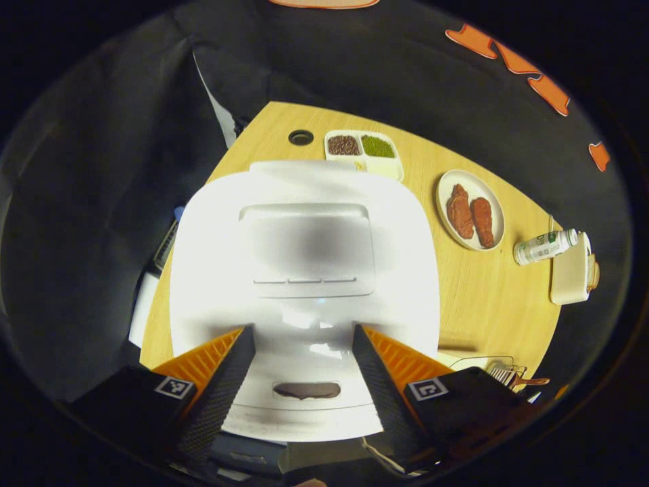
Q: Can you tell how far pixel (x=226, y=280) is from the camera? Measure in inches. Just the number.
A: 5.8
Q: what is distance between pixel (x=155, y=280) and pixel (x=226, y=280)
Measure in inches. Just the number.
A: 31.9
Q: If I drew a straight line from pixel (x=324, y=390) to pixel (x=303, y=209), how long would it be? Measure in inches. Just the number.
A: 6.5
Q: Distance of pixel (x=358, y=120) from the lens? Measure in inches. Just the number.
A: 17.7
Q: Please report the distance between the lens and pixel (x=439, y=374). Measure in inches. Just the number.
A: 3.1
